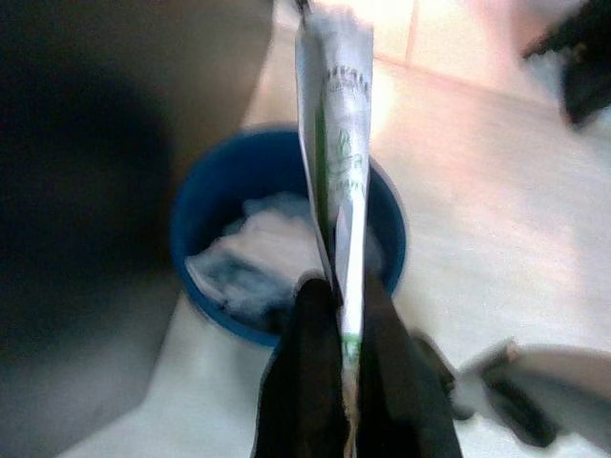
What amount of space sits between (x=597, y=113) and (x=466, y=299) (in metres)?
0.553

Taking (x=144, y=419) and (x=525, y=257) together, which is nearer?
(x=144, y=419)

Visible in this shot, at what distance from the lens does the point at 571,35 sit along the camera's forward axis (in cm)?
89.0

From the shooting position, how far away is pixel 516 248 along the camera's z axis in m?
0.780

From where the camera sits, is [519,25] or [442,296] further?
[519,25]

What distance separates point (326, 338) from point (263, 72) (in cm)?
79.9

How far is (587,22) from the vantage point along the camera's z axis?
843 mm

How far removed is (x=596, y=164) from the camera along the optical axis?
883 mm

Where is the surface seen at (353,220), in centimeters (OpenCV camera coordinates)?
(0.9, -0.2, 7.9)

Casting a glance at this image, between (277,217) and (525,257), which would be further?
(525,257)

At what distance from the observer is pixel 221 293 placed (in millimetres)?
457

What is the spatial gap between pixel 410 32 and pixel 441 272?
55.9 cm

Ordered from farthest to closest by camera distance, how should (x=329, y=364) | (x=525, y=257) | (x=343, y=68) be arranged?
(x=525, y=257), (x=343, y=68), (x=329, y=364)

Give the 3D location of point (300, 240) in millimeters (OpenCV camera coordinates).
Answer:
(-12, 15, 490)

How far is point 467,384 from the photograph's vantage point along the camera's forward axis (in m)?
0.500

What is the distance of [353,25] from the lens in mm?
107

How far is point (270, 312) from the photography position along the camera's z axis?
0.518m

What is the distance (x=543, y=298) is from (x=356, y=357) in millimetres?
825

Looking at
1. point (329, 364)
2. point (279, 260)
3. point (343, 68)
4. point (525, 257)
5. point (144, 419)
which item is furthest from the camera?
point (525, 257)

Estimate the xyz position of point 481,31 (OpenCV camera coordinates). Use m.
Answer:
(0.416, -0.479, 0.937)

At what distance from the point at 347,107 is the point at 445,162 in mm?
772

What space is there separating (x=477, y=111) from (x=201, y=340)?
74.5 cm

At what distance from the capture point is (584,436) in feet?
1.170
